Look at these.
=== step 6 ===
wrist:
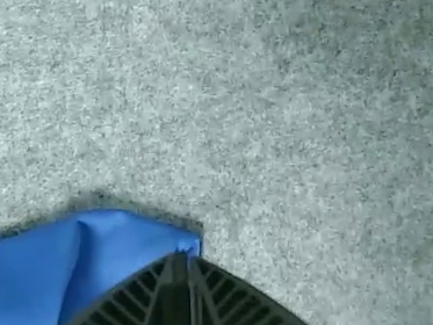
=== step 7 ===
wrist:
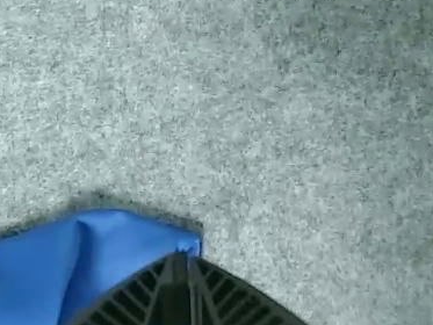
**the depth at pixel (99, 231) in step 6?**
9 inches

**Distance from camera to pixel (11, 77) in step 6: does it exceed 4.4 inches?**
yes

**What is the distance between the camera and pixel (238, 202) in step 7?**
9 inches

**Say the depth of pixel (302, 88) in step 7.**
9 inches

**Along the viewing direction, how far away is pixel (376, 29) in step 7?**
9 inches

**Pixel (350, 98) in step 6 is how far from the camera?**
9 inches

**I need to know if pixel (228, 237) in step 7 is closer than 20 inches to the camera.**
yes

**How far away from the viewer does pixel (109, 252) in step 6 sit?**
9 inches

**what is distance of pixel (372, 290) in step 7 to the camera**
9 inches

